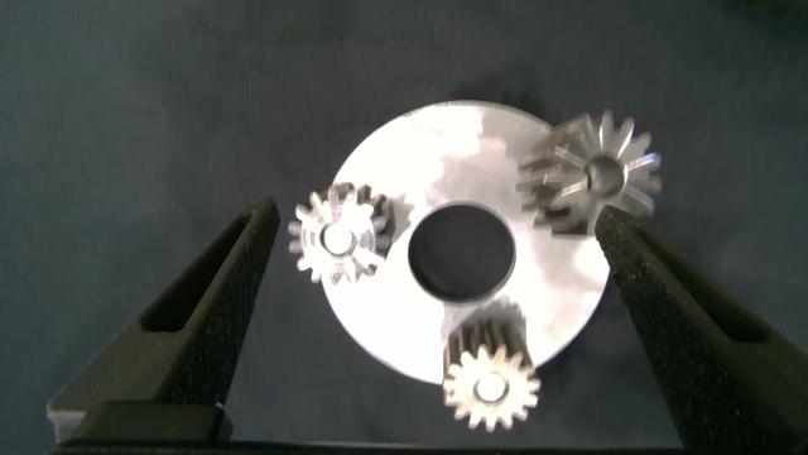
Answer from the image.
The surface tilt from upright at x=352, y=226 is 84 degrees.
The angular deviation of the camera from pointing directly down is 14 degrees.
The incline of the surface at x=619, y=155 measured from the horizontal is 22 degrees.
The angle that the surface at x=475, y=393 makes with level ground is 5 degrees.
